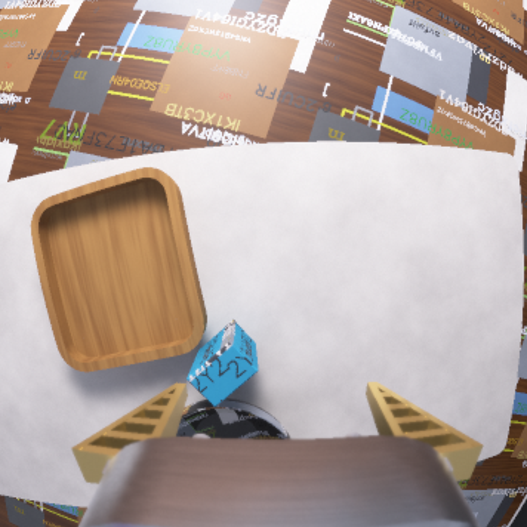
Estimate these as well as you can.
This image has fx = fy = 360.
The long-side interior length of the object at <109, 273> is 12.0 centimeters.
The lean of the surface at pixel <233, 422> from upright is 89°.
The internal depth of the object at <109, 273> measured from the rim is 1.5 centimeters.
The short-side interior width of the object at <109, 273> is 10.6 centimeters.
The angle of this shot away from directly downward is 4°.
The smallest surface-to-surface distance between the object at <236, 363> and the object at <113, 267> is 0.6 centimeters.
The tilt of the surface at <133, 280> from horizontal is 0°.
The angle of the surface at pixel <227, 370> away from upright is 90°.
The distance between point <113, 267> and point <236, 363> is 12.2 centimeters.
